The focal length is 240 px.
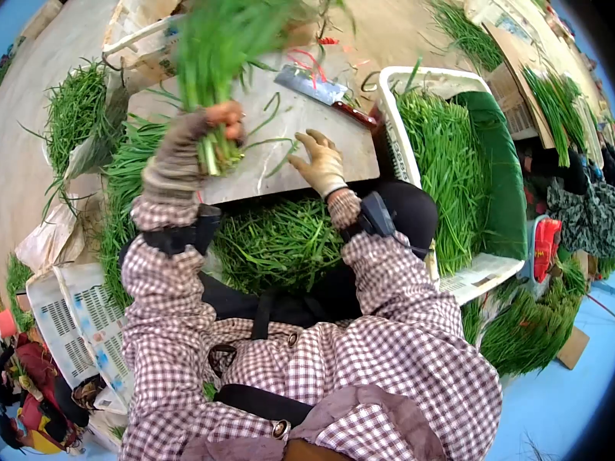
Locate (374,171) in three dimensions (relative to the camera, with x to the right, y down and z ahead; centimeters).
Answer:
(16.9, -14.6, 55.9)

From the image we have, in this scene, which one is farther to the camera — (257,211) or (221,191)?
(257,211)

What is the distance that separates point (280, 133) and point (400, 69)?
0.39 meters

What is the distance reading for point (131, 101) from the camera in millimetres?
499

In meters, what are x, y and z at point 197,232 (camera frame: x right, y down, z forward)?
(-0.143, 0.002, 0.284)

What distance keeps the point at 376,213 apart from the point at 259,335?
28.1 cm

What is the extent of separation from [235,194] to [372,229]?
0.34 metres

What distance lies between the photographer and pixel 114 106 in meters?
0.58

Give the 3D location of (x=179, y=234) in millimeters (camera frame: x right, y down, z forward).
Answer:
(-152, 5, 252)

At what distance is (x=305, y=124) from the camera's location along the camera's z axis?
0.54 meters

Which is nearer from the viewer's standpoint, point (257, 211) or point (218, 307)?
point (218, 307)

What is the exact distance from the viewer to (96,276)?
81.1 cm

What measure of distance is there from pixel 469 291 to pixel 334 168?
58.9 centimetres

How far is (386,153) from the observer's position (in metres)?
0.65

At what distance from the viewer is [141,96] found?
50.0 centimetres

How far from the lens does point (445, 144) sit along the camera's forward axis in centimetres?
62.6

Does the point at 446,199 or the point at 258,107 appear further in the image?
the point at 446,199

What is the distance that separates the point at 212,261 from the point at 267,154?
37.4 centimetres

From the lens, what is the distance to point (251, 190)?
545 millimetres

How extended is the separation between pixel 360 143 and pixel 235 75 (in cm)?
41.2

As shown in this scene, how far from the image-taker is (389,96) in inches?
19.74
